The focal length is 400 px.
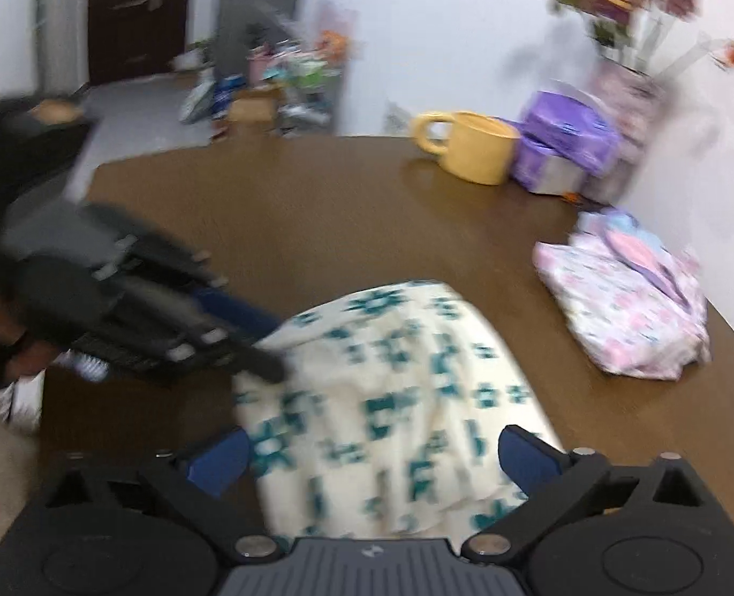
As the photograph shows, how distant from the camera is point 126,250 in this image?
18.8 centimetres

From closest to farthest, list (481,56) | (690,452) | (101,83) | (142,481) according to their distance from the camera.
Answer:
1. (142,481)
2. (690,452)
3. (481,56)
4. (101,83)

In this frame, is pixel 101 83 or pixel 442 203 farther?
pixel 101 83

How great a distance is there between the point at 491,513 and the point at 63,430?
25.3cm

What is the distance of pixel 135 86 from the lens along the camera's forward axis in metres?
3.041

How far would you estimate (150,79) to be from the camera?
3229 millimetres

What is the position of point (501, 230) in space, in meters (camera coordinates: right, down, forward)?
(0.151, -0.078, 0.430)

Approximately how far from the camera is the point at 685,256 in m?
0.401

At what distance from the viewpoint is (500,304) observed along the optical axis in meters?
0.333

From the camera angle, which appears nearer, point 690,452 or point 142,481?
point 142,481

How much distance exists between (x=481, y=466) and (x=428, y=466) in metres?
0.028

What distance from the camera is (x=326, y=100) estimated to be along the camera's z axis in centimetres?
179.2

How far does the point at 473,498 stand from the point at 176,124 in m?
2.880

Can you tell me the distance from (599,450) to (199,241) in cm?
36.4

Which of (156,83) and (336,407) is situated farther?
(156,83)

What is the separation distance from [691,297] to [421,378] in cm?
42.4

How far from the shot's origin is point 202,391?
0.737ft

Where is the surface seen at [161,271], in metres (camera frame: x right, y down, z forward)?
(-0.116, -0.017, 0.206)

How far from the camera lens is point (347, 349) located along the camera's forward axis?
216 mm

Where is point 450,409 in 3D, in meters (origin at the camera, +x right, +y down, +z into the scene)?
(0.042, 0.056, 0.192)

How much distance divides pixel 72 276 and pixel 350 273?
0.724 feet

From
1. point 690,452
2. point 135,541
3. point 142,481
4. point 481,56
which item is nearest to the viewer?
point 135,541

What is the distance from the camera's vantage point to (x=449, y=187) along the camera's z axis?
485mm
